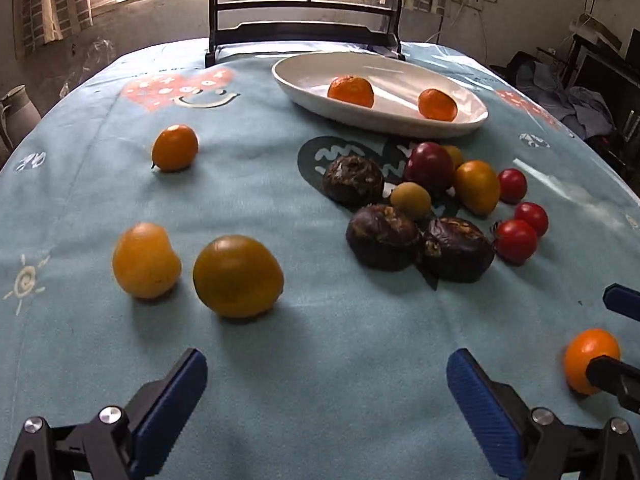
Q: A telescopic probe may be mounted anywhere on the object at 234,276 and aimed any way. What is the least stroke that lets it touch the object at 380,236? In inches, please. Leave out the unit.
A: 1.8
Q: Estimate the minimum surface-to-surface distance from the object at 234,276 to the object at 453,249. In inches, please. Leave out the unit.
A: 3.1
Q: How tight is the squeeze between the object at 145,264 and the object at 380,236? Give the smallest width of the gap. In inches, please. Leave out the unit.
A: 3.5
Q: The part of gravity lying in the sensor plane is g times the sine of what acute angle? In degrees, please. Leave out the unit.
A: 43
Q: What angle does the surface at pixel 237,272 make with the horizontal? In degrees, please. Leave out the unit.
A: 41
